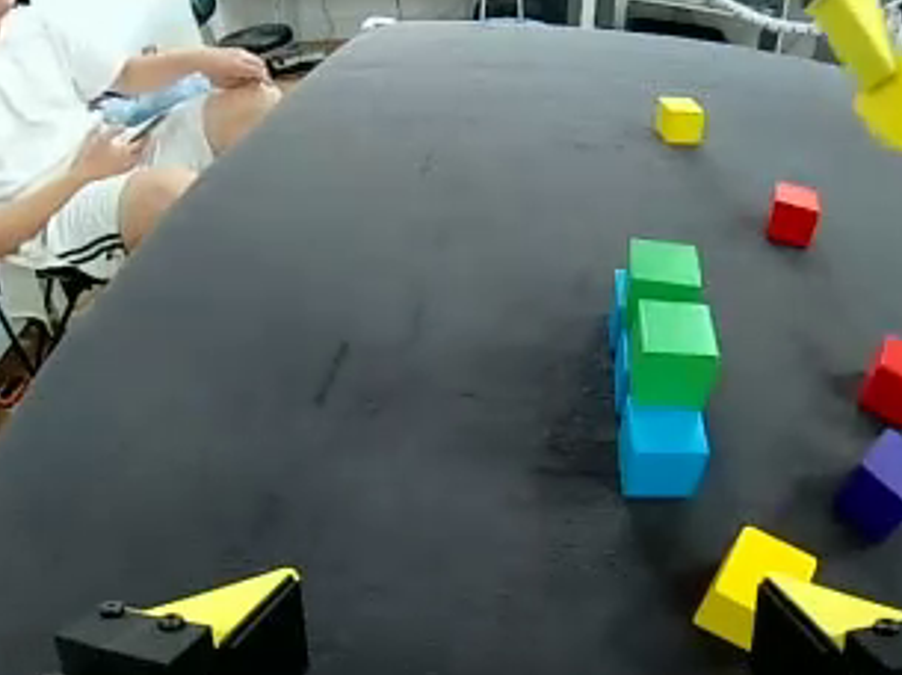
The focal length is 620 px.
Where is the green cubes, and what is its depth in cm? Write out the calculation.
Pixel: (675, 353)
Edge pixels: (674, 303), (674, 410)
Size in pixels = 410 - 303 = 107 px
Physical size ≈ 4.2 cm
Distance = focal length × physical size / size in pixels = 620 × 4.2 / 107 = 24.3 cm
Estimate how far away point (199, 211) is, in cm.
39.7
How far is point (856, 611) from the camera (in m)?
0.082
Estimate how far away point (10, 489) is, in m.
0.225
